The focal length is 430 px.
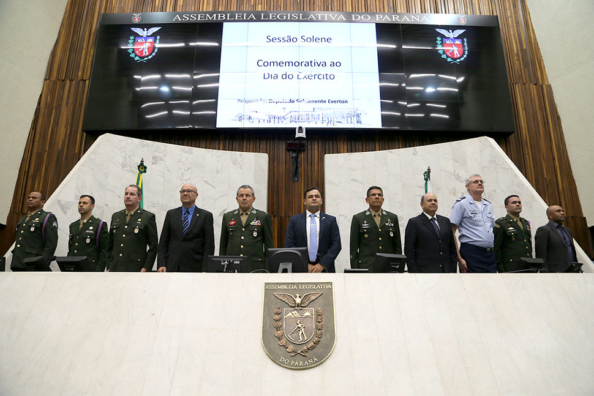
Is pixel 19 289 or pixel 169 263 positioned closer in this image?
pixel 19 289

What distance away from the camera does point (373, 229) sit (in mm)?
3389

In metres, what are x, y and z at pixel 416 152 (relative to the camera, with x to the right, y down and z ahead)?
(1.51, -0.58, 5.47)

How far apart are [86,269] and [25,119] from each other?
14.2 feet

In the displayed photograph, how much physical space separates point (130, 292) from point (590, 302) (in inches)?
96.5

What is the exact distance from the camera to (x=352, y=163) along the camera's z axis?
5582 mm

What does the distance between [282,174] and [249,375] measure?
13.2 feet

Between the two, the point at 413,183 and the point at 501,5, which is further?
the point at 501,5

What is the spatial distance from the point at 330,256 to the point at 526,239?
68.9 inches

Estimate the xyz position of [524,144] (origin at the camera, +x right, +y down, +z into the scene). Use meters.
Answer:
(3.13, -0.73, 5.94)

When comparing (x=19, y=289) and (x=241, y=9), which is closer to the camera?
(x=19, y=289)

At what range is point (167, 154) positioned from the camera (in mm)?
5441

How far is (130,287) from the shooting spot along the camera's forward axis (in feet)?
7.64

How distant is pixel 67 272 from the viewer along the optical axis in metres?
2.48

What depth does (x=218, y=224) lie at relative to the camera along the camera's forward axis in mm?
5344

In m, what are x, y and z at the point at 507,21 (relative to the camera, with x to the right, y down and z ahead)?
(3.19, -2.67, 6.53)

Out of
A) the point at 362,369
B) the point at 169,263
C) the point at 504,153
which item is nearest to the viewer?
the point at 362,369

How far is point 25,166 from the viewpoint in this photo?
575 cm

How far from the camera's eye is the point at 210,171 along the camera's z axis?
5520 mm

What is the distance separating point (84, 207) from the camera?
3826mm

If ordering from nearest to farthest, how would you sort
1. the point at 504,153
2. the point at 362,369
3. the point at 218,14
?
1. the point at 362,369
2. the point at 504,153
3. the point at 218,14

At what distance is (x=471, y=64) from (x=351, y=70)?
168 cm

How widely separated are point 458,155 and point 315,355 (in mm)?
4028
